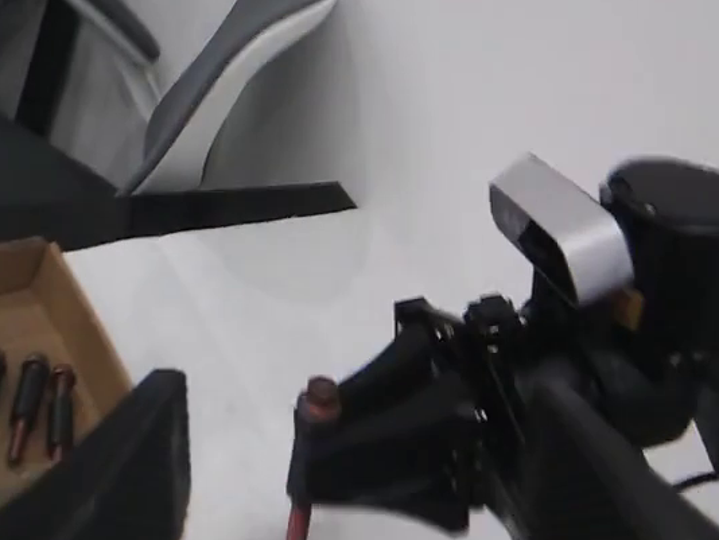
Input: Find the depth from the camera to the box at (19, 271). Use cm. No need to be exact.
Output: Around 47 cm.
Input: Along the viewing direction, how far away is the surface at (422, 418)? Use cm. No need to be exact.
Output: Around 26 cm.
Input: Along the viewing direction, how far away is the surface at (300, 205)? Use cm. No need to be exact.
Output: Around 78 cm.
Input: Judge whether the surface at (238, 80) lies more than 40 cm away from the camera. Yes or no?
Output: Yes.
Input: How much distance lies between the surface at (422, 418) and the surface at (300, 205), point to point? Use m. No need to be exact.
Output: Around 0.54 m.
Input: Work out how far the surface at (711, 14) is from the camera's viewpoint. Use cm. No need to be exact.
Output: Around 52 cm.
